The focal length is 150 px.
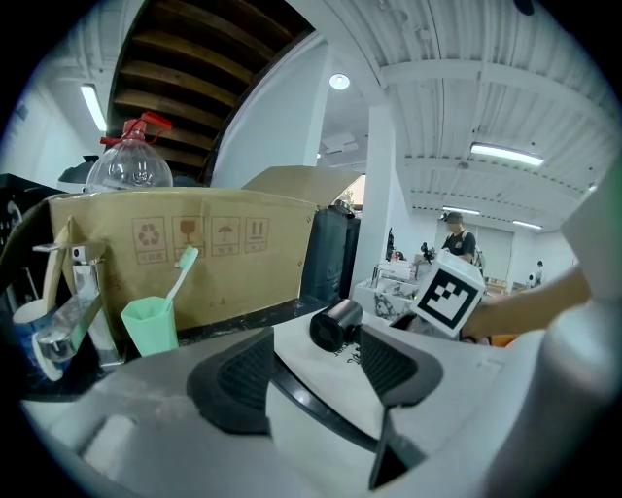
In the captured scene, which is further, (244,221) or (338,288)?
(338,288)

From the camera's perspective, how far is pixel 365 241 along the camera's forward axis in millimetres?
1285

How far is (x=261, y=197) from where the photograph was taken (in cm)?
25.5

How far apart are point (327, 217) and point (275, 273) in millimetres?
683

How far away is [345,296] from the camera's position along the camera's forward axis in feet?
4.700

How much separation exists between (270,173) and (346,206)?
0.536m

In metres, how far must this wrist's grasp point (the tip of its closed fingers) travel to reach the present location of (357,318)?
0.179

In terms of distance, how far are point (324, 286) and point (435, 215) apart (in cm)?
455.6

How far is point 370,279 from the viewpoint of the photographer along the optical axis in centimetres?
100.3

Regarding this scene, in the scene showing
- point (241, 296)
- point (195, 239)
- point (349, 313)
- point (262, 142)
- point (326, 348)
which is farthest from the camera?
point (262, 142)

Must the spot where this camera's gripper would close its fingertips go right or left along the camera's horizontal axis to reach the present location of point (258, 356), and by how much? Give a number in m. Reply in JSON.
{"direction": "left", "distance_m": 0.041}

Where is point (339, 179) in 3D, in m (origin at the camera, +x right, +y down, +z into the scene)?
(0.086, -0.260, 0.478)

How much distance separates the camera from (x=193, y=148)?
111.7 cm

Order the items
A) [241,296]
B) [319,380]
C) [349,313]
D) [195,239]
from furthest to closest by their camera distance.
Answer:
[241,296]
[349,313]
[195,239]
[319,380]

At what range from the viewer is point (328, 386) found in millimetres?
154

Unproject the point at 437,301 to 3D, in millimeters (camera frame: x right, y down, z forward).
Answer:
(136, 53, 131)

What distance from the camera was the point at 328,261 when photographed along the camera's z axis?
100.6cm

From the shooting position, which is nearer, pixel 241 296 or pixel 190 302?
pixel 190 302

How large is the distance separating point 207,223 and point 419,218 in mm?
5114

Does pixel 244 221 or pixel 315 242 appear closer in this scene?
pixel 244 221

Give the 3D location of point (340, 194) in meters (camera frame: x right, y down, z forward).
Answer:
(0.077, -0.180, 0.421)

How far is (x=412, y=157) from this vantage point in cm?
211.5

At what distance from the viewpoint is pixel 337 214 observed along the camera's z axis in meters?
1.021

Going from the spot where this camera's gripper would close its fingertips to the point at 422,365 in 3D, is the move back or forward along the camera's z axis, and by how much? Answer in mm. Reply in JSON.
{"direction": "back", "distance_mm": 71}

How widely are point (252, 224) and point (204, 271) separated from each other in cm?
12.1

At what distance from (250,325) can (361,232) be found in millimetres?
1224

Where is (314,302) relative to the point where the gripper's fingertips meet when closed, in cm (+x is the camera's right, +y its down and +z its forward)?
(-1.0, 9.8, 32.6)
